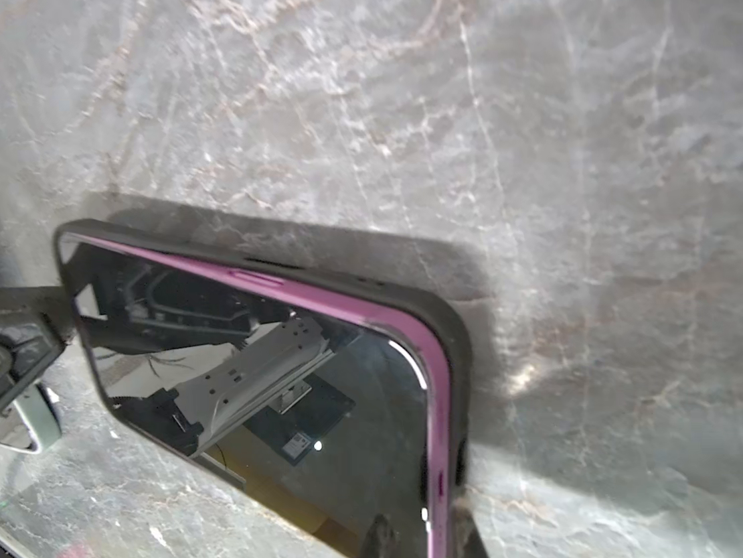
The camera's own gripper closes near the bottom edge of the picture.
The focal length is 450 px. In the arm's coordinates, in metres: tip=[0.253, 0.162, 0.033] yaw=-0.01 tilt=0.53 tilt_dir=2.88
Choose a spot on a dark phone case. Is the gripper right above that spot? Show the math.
Dark phone case: pixel (457, 343)
Where the gripper would land: (430, 513)
Gap right in the picture ≈ 0.000 m
Gap up in the picture ≈ 0.034 m
Picture right, in the arm's axes = (cos(yaw), sin(yaw)) = (cos(-0.01), sin(-0.01)) = (1.000, -0.010)
Picture up, in the arm's axes = (-sin(yaw), cos(yaw)) = (0.010, 1.000)
Move = gap right × picture right + gap up × picture up = 0.000 × (1.000, -0.010) + 0.034 × (0.010, 1.000) = (0.000, 0.034) m
Target = tip + move = (0.253, 0.162) + (0.000, 0.034) = (0.253, 0.196) m
Length of the move = √(0.000² + 0.034²) = 0.034 m
Lined up (within 0.02 m)? 0.034 ≥ 0.02, so no
